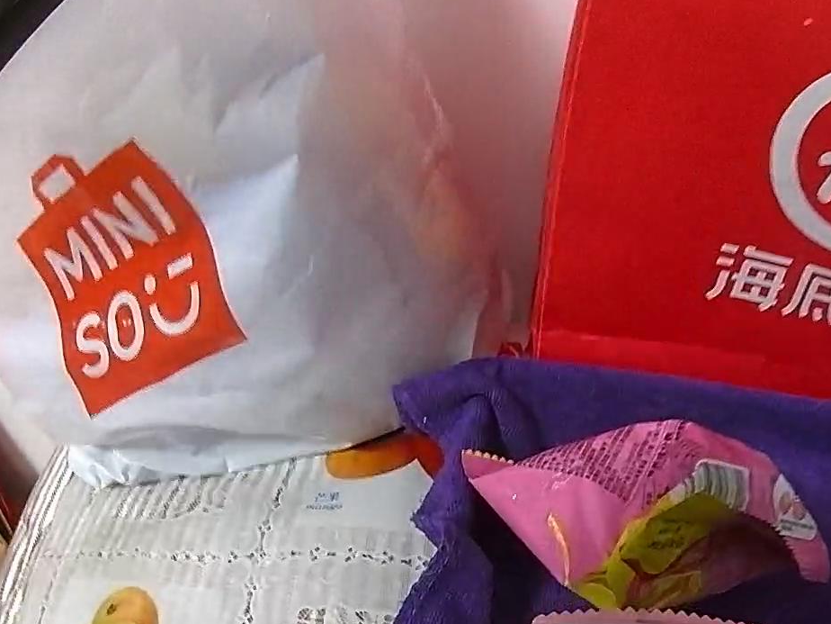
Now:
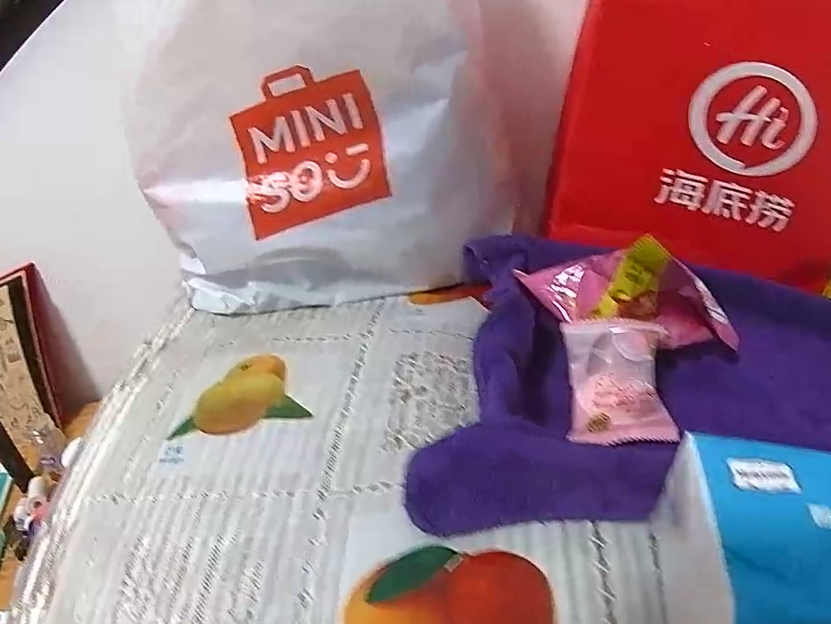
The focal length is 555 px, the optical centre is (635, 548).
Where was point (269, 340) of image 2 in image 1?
[139, 556]
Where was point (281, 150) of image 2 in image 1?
[87, 279]
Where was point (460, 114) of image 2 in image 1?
[331, 175]
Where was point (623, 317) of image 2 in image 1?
[647, 584]
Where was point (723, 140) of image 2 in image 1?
[826, 199]
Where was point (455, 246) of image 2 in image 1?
[378, 387]
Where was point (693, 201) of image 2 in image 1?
[768, 296]
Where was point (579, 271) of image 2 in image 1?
[570, 476]
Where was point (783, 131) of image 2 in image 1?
out of view
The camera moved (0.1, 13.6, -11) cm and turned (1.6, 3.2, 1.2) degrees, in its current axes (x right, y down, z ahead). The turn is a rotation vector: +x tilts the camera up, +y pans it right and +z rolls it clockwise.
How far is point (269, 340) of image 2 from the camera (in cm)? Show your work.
Same point in image 1: (139, 556)
Lens distortion: too large to triangulate
Estimated depth: about 26.5 cm
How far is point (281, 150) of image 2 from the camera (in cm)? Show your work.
Same point in image 1: (87, 279)
Lens distortion: too large to triangulate
Estimated depth: about 20.0 cm
